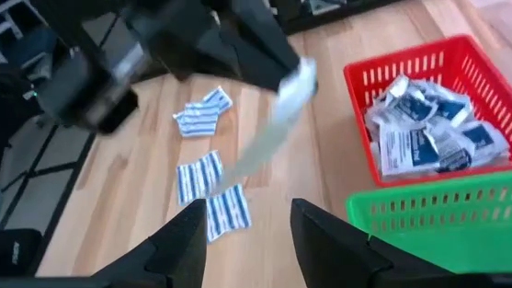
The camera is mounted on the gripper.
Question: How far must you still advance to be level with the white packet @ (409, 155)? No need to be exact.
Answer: 13 cm

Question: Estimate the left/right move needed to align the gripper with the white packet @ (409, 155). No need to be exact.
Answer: 13 cm to the right

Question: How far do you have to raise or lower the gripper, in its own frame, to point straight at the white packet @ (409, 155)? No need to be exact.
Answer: 2 cm down

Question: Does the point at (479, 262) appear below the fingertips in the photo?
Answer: yes

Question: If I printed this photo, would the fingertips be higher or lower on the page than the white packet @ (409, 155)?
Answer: lower

